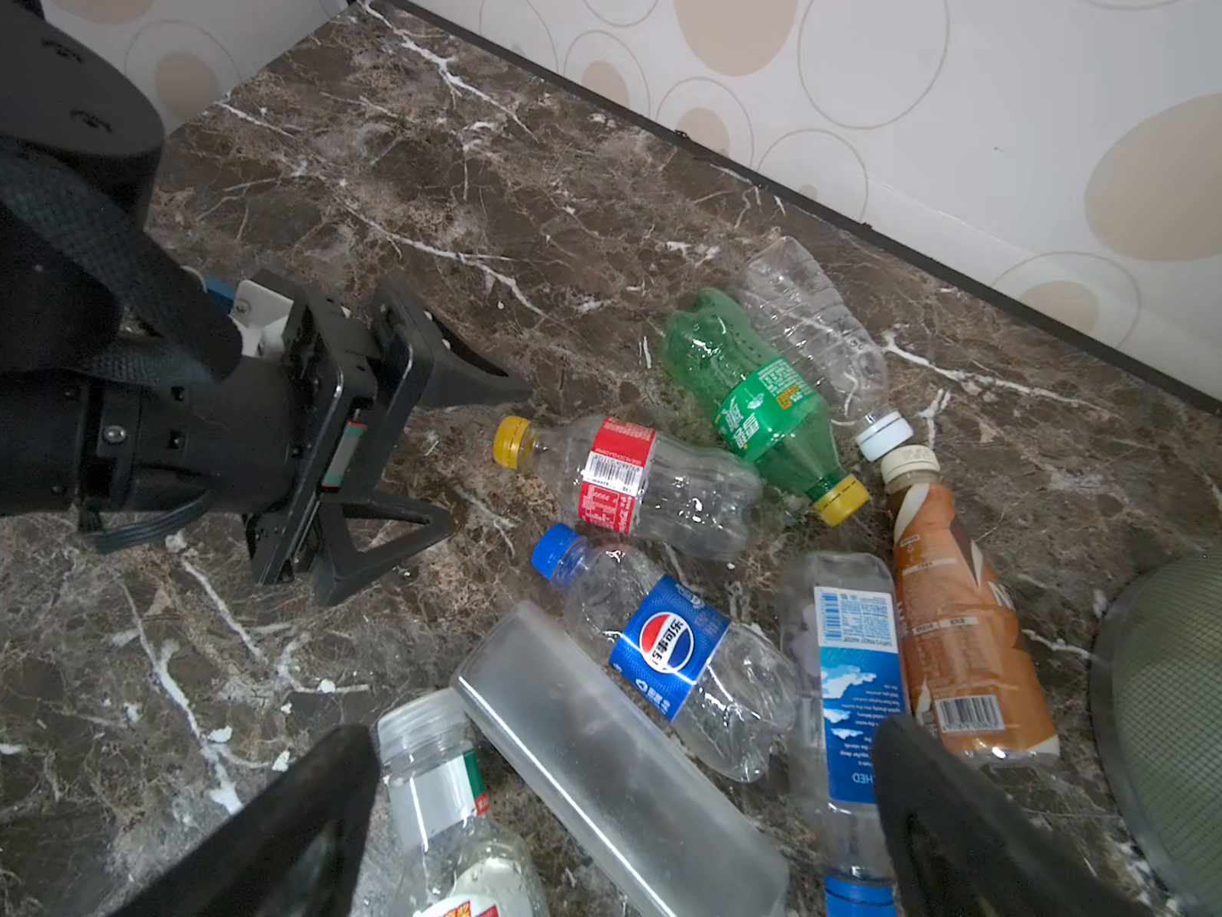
If the green bottle near (719, 358) tows the brown bottle near (978, 701) behind it, which way is the pair heading in the image, left or right? Left
After releasing the green bottle near (719, 358), which way in the camera image should the wrist move to get to the brown bottle near (978, 701), left or right? Right
If pixel rows were numbered from the bottom of the photo upward, which of the Pepsi bottle near (703, 666) or the green bottle near (719, 358) would sit on a lower-numbered row? The Pepsi bottle
